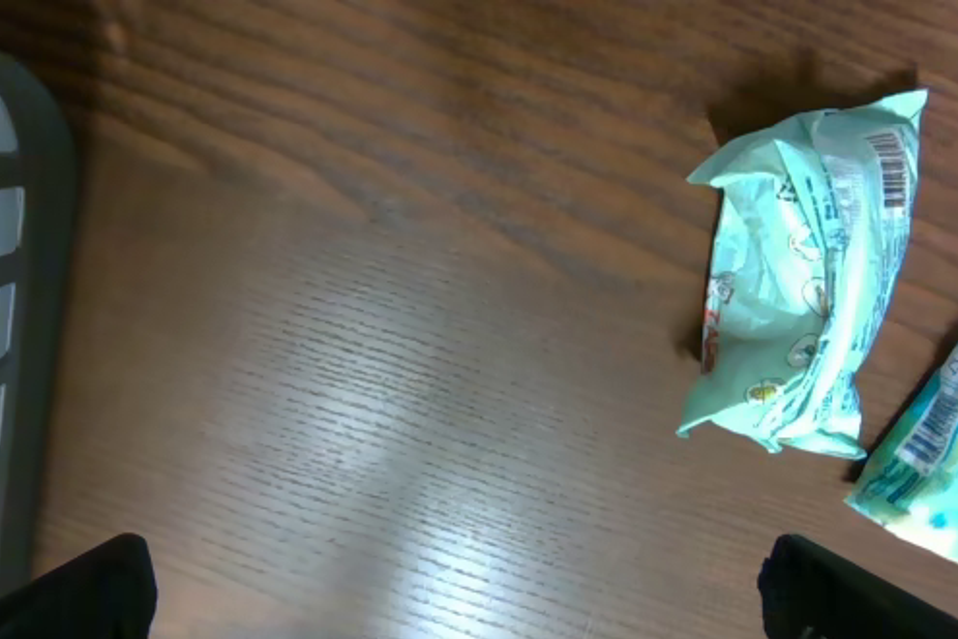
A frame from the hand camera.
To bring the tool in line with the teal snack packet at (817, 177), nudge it right.
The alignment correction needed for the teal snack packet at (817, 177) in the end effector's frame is 107 mm right and 37 mm up.
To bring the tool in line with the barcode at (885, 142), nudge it right.
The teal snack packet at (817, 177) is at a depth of 182 mm.
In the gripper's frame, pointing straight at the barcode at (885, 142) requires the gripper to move up.
